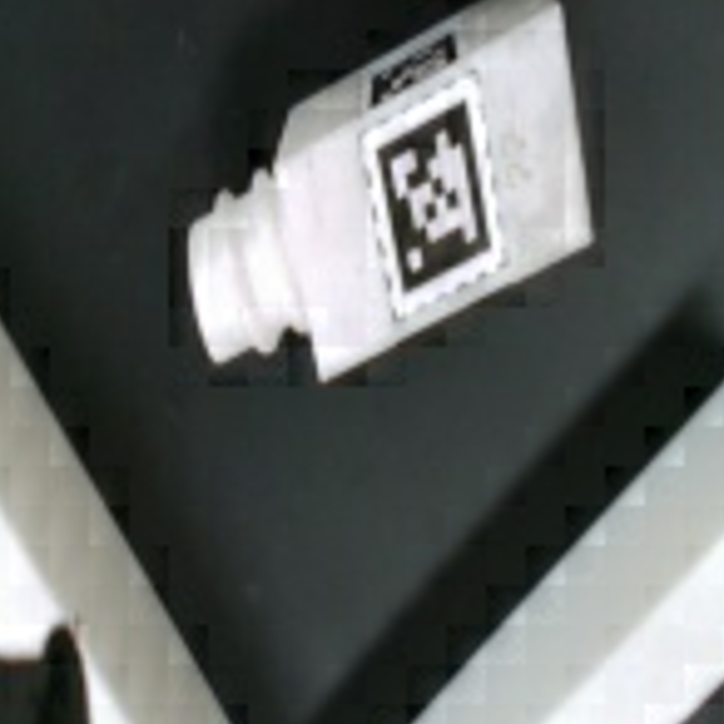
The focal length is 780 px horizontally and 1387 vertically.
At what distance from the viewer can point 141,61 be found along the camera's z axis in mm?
191

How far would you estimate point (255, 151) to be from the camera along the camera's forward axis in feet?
0.64

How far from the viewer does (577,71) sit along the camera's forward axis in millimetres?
188

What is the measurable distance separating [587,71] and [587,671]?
0.271ft

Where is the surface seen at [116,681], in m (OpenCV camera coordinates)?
(-0.061, 0.045, 0.200)

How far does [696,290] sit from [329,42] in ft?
0.33

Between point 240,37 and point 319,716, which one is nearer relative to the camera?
point 240,37

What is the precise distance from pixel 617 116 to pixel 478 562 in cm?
7.8

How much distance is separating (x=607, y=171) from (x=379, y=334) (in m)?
0.07

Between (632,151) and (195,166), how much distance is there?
10.9 centimetres

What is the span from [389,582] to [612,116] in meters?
0.09

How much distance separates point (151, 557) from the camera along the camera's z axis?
0.22 metres

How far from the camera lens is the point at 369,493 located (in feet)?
0.71

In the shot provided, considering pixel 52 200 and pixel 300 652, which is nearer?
pixel 52 200

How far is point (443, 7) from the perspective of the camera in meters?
0.18

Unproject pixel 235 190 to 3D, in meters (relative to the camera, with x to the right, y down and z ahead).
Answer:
(-0.032, -0.024, 0.197)

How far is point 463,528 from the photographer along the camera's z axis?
21.7 cm

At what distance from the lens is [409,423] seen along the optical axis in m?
0.21

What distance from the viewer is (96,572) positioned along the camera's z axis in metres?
0.21

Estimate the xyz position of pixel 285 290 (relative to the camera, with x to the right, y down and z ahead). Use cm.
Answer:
(-1.7, -0.9, 17.5)

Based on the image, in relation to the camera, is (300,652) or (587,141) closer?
(587,141)
